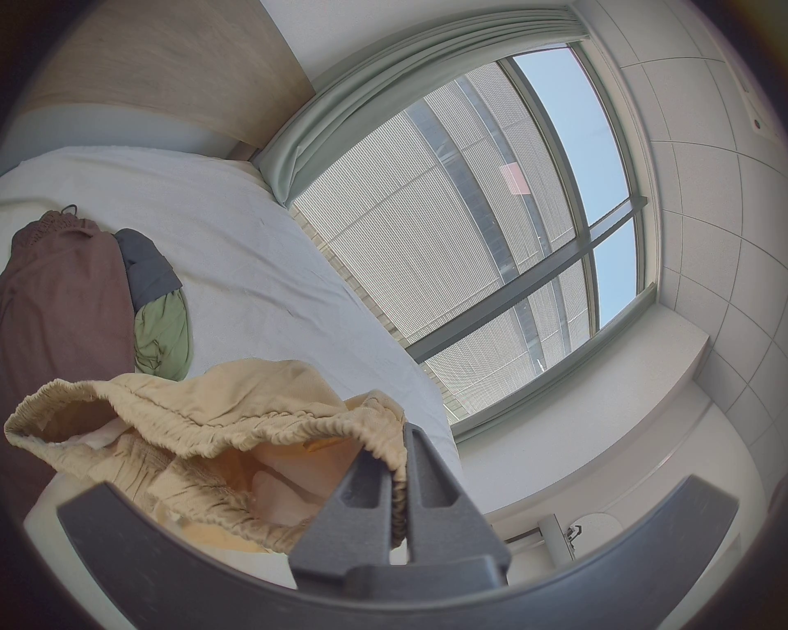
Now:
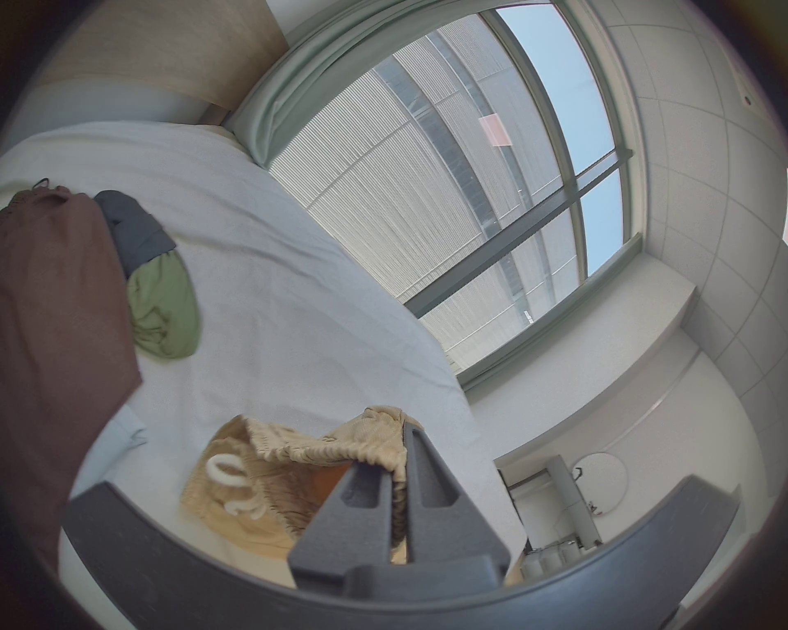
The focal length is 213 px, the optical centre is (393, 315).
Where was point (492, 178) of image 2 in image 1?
[511, 223]
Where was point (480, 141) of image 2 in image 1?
[499, 186]
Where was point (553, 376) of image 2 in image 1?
[562, 430]
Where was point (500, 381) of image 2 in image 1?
[506, 430]
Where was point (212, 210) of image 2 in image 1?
[223, 248]
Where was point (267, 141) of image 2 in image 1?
[289, 182]
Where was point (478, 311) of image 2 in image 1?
[489, 357]
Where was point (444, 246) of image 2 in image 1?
[458, 290]
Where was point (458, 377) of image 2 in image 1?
[463, 422]
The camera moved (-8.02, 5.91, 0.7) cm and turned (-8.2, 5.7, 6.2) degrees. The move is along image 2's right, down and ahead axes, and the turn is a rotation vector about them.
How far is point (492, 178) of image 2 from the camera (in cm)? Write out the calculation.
In image 1: (511, 223)
Lens distortion: too large to triangulate
Depth by eye ~ 115.7 cm
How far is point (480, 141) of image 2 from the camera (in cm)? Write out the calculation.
In image 1: (499, 186)
Lens distortion: too large to triangulate
Depth by eye ~ 100.2 cm
